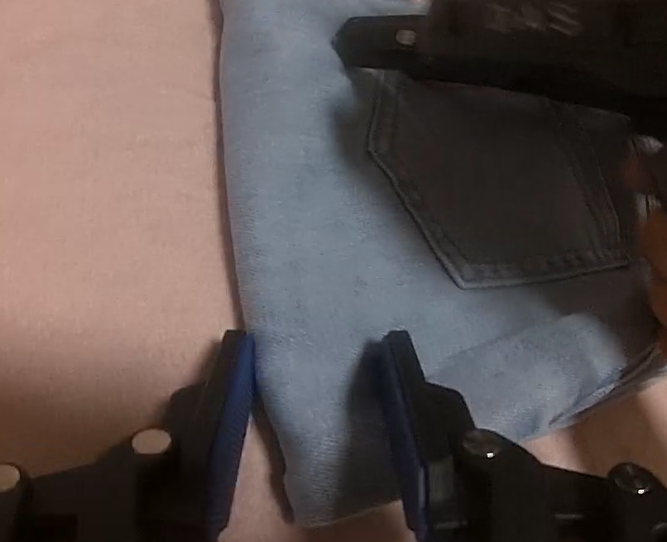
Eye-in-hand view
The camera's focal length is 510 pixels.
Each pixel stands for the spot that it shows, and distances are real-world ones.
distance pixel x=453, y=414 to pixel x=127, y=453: 5.8cm
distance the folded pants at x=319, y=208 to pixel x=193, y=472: 8.4cm
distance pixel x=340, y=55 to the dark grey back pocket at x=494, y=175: 6.7cm
